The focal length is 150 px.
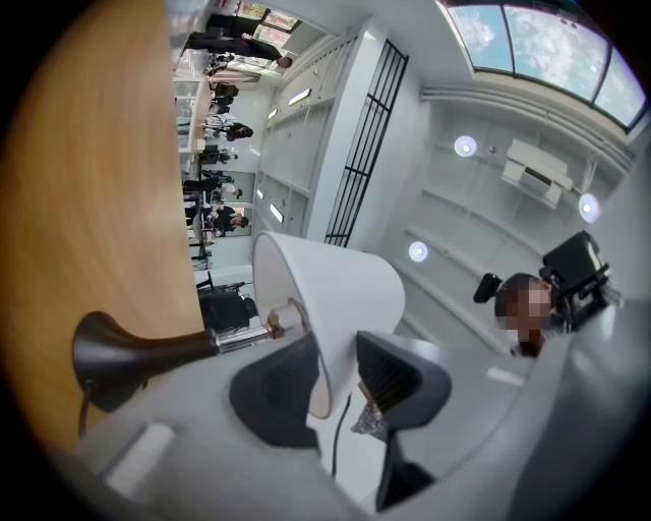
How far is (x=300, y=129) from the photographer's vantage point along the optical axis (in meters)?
3.105

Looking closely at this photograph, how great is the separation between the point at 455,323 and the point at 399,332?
1947 millimetres

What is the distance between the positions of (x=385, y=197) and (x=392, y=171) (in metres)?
0.707

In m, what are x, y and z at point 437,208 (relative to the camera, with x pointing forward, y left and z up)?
(3.619, -2.926, 1.387)

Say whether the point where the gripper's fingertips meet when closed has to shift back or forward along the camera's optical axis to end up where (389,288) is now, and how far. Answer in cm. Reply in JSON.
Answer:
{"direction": "forward", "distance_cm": 5.7}

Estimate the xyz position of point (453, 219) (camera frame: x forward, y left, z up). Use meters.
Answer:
(3.333, -3.183, 1.024)

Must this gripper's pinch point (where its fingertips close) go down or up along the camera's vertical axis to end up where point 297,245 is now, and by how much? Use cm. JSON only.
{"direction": "up", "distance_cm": 6.3}

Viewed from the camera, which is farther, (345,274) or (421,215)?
(421,215)

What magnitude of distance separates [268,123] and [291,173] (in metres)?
3.827

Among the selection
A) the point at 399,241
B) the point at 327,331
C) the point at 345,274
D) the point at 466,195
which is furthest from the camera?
the point at 399,241

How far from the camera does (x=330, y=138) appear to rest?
7.005ft

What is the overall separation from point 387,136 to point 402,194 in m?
1.768

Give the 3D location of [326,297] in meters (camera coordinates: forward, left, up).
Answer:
(0.097, 0.004, -0.026)

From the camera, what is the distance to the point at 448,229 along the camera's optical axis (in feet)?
11.380

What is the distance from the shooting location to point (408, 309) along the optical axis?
4394 mm

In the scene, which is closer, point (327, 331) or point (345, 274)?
point (327, 331)

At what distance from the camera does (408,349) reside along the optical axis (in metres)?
0.079

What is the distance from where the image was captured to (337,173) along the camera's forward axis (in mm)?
2567

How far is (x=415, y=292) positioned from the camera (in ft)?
13.752

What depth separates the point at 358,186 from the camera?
3142 millimetres

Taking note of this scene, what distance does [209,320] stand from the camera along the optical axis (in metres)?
1.368

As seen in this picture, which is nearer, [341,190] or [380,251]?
[341,190]

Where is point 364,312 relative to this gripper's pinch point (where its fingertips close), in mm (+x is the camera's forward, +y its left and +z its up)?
(20, -21, 5)

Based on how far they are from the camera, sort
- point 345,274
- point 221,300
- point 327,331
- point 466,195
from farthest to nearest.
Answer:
point 466,195, point 221,300, point 345,274, point 327,331

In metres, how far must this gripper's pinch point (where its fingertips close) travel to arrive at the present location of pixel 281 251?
0.075

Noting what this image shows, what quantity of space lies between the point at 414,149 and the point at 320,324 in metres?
4.973

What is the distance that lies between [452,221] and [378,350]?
15.244 feet
